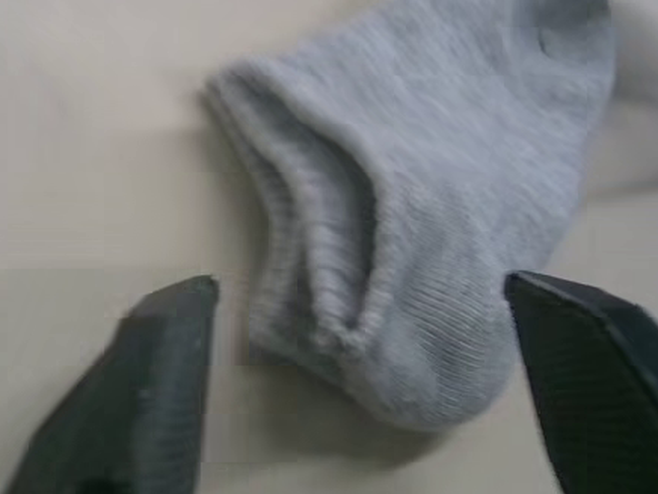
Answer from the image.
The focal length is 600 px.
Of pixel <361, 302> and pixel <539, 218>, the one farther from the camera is pixel <539, 218>.
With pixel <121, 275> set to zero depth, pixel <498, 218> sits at 3.7cm.
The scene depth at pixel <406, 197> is 11.0cm.
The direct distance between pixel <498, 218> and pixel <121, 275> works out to 8.4cm.
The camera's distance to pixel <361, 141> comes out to 11.3cm.
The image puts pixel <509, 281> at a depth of 9.8cm.
